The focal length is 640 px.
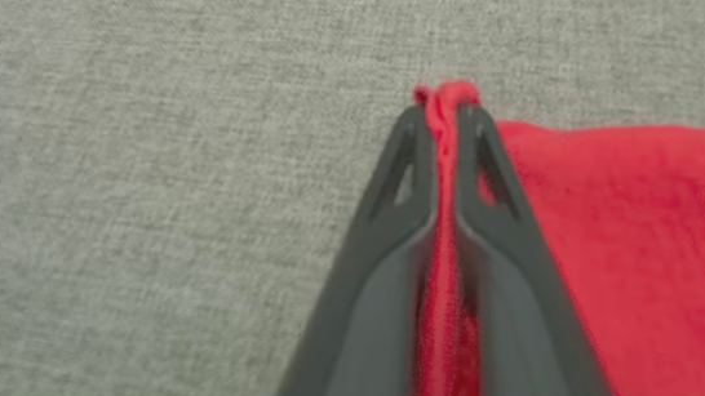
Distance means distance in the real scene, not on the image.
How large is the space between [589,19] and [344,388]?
88mm

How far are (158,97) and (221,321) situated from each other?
0.046 m

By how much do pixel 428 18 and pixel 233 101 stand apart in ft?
0.135

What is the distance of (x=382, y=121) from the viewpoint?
11.1 centimetres

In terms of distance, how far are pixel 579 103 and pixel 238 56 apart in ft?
0.215

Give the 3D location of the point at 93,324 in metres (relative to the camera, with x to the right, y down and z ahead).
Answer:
(-0.038, 0.018, 0.102)

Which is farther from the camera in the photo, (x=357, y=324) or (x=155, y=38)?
(x=155, y=38)

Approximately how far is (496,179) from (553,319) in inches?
0.98

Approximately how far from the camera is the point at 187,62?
12.4 centimetres

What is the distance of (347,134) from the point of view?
0.111 metres

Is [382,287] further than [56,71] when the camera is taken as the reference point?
No

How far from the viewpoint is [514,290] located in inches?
2.83

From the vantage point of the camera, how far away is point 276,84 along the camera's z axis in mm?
118

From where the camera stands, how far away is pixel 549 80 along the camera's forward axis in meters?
0.111

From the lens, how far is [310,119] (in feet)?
0.372

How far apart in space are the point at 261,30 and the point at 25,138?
1.86 inches

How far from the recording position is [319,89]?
0.117 m

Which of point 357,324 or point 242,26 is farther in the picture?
point 242,26

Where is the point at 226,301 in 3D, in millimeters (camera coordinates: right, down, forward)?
(-18, 15, 100)

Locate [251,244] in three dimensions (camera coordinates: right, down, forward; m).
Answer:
(-0.016, 0.007, 0.104)

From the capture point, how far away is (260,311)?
0.099 metres
